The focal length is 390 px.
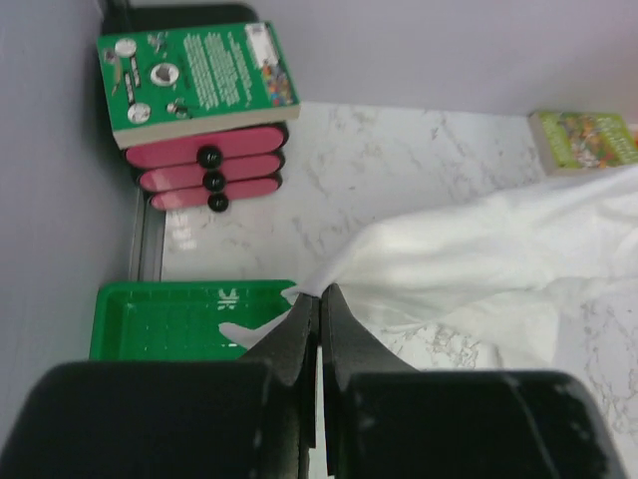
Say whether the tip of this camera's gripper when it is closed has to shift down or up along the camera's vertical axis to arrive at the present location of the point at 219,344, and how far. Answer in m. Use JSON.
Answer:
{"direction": "down", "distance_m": 0.121}

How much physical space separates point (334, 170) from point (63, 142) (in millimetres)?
387

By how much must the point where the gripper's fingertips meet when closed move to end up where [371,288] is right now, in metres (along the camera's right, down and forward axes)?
(0.022, 0.002, 0.018)

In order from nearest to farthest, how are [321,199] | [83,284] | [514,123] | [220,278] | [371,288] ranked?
[371,288] < [83,284] < [220,278] < [321,199] < [514,123]

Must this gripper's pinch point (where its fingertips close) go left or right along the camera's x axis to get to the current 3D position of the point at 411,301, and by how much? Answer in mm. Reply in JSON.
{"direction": "right", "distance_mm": 42}

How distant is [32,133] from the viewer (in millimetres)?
327

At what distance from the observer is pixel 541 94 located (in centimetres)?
71.3

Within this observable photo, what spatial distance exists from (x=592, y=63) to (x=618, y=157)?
199 mm

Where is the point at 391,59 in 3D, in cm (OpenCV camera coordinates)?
(10.5, -28.8, 61.6)

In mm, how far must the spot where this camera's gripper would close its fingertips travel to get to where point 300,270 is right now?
437

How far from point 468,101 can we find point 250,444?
786 millimetres

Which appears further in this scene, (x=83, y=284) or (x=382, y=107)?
(x=382, y=107)

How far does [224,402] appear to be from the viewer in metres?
0.032

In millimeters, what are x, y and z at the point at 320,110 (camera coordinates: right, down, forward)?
(-7, -232, 692)

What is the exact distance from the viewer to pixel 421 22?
1.819 feet

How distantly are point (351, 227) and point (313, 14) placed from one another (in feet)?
1.009

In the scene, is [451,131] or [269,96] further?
[451,131]

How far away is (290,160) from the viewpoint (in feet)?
2.121

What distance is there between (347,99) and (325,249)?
28.4 cm

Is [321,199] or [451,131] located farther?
[451,131]

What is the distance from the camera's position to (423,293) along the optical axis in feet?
0.591

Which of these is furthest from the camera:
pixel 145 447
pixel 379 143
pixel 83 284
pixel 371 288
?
pixel 379 143

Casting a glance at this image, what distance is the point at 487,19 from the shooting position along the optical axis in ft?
1.825

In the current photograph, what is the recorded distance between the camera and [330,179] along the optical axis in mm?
646

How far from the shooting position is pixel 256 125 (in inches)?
17.58

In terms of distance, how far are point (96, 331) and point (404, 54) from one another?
1.899 feet

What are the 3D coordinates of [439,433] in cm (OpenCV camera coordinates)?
(0.9, 1.5, 3.0)
